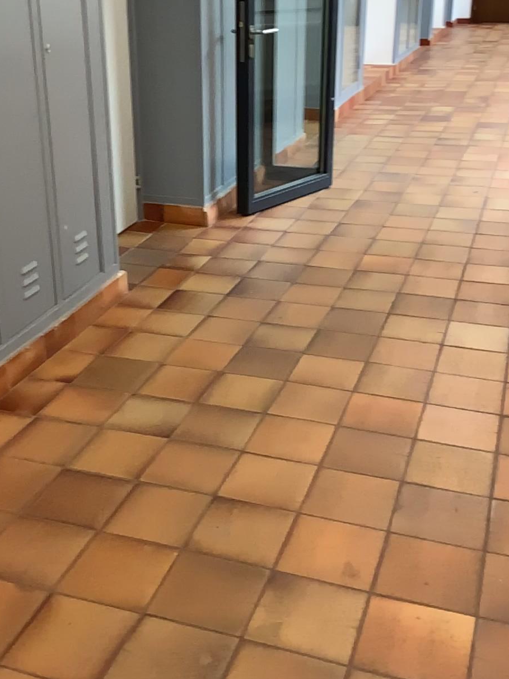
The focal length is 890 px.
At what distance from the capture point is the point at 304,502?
2.59m

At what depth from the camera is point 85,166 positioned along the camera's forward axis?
3606mm

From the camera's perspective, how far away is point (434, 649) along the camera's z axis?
6.81ft

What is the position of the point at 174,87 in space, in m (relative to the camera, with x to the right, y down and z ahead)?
(-0.44, -1.39, 4.82)

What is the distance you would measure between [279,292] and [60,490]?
1723 mm

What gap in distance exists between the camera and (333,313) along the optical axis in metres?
3.86

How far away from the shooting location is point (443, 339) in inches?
143

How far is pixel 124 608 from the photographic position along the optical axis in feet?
7.20

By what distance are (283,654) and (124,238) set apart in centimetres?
310

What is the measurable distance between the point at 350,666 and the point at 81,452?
1.17 meters

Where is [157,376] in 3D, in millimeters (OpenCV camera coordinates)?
(-361, 138, 3307)

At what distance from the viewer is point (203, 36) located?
15.6 feet

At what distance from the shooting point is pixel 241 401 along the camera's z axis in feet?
10.3

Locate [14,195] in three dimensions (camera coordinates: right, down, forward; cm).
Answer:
(-87, -52, 315)

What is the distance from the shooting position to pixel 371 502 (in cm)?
259
